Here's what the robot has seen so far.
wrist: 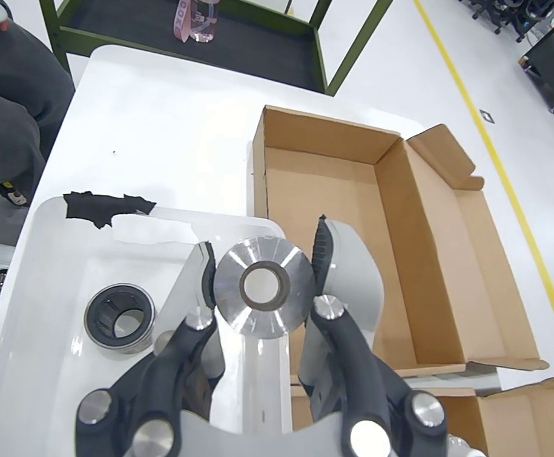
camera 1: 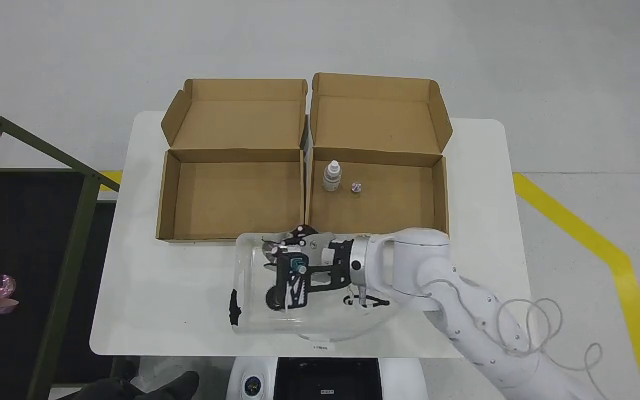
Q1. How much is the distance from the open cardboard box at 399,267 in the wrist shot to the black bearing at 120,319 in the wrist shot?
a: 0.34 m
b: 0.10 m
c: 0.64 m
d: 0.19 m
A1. a

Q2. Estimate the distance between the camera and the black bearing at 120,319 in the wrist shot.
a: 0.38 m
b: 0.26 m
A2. b

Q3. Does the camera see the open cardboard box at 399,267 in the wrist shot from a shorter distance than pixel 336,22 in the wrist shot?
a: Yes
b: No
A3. a

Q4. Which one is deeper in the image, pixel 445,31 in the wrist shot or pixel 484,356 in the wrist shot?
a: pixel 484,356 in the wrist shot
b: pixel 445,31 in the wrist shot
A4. b

